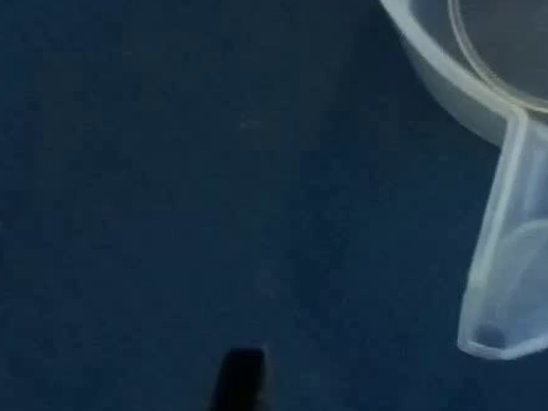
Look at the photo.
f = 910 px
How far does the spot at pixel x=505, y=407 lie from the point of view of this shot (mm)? That's 270 mm.
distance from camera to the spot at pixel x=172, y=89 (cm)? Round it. 28 cm from the camera.
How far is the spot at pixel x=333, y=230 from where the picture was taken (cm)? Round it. Somewhere near 27 cm.
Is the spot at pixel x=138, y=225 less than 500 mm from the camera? yes
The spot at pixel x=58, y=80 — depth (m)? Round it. Close to 0.28 m.
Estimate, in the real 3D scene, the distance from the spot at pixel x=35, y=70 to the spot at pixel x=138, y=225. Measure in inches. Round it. ~2 in
